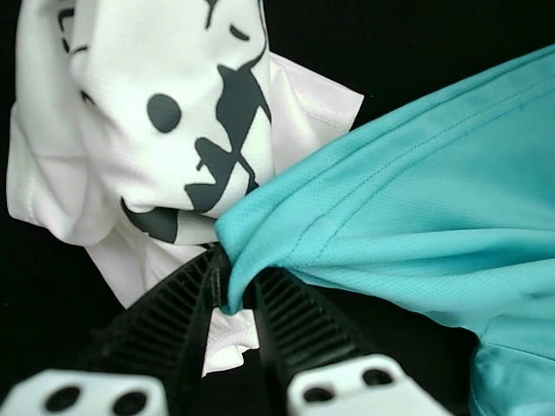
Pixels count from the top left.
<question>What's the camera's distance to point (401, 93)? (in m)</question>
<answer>Estimated at 0.18 m.</answer>
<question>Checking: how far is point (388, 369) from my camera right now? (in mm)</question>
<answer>Roughly 78 mm.</answer>
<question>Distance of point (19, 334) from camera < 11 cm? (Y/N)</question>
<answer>N</answer>
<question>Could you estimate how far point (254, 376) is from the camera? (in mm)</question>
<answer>Around 212 mm.</answer>
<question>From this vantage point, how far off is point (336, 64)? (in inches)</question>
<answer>Its depth is about 7 in.</answer>
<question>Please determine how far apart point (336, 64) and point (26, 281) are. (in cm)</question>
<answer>Roughly 19 cm in a straight line.</answer>
